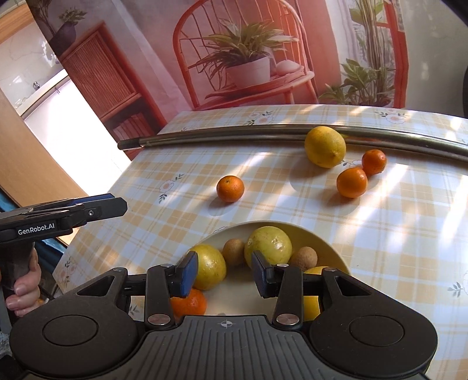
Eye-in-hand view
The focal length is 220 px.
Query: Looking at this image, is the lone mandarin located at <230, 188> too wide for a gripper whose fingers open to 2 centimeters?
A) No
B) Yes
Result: B)
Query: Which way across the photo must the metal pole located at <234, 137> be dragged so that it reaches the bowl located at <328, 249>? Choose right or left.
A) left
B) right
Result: B)
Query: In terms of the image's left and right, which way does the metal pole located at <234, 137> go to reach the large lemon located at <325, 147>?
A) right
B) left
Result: A)
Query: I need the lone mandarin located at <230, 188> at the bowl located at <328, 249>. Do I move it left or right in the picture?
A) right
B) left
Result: A)
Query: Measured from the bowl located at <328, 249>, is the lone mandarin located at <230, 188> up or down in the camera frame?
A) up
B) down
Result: A)
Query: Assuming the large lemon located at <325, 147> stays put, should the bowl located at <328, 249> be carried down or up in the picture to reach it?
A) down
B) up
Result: B)
